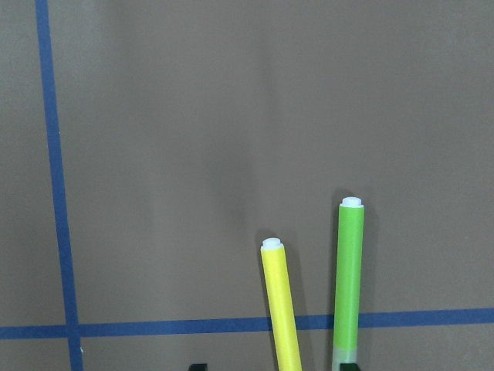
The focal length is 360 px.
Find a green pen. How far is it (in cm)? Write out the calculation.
Pixel: (350, 224)
Opposite edges: (336, 283), (360, 284)
Span in pixels = √((360 − 336)² + (284 − 283)²) = 24 px
Real span ≈ 1.5 cm
Distance from the camera = focal length × real span / span in pixels = 360 × 1.5 / 24 = 22.5 cm
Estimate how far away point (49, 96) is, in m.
0.267
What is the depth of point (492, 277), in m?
0.233
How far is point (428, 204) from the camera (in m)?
0.237
